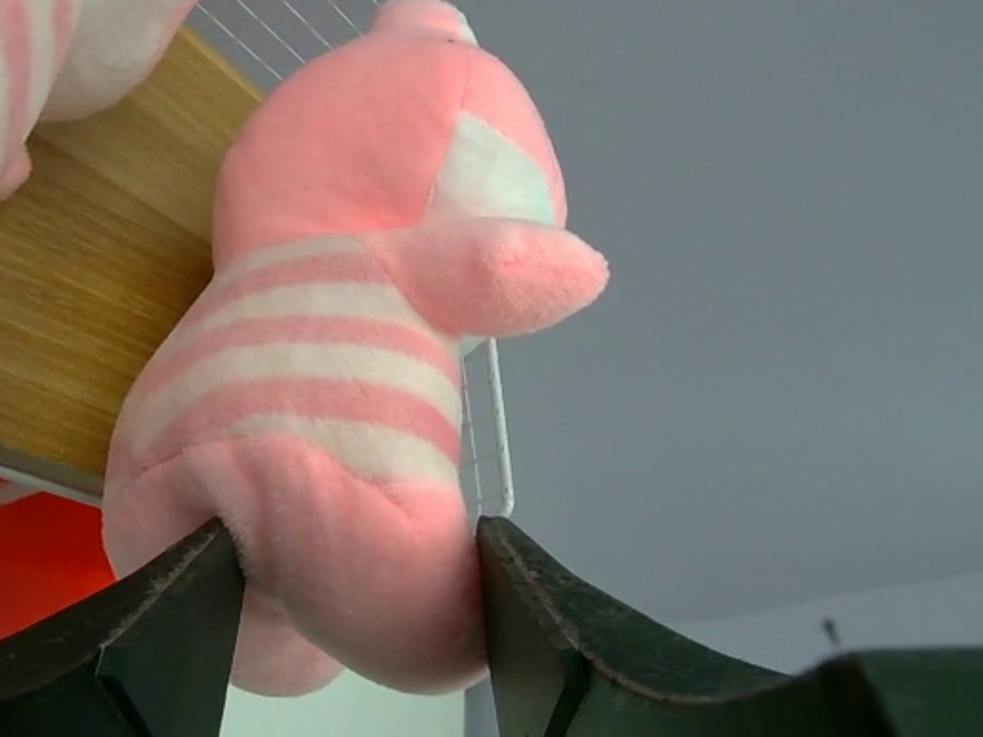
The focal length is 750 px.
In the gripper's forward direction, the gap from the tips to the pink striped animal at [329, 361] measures 1.5 centimetres.
